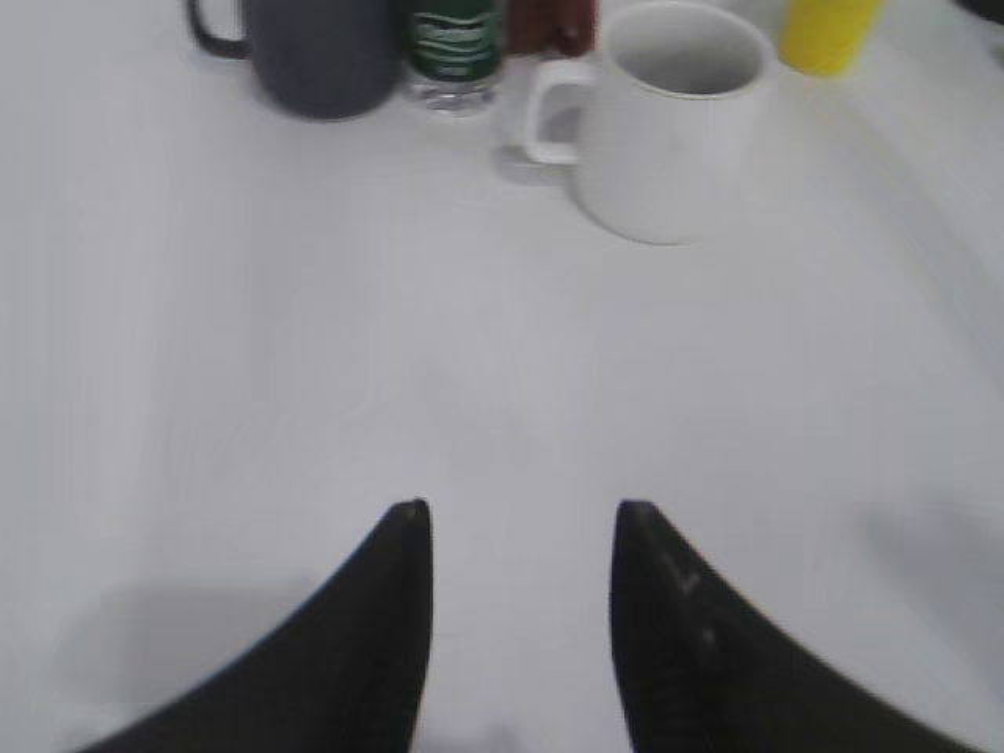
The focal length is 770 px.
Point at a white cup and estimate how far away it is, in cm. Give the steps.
Position in the image: (669, 118)
Endpoints: (536, 74), (747, 148)
Size in pixels = √((747 - 536)² + (148 - 74)²) = 224 px
Real size ≈ 10.5 cm
Depth = focal length × real size / size in pixels = 770 × 10.5 / 224 = 36.1 cm
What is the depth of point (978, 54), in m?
0.522
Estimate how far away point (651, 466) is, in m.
0.320
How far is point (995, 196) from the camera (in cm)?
43.2
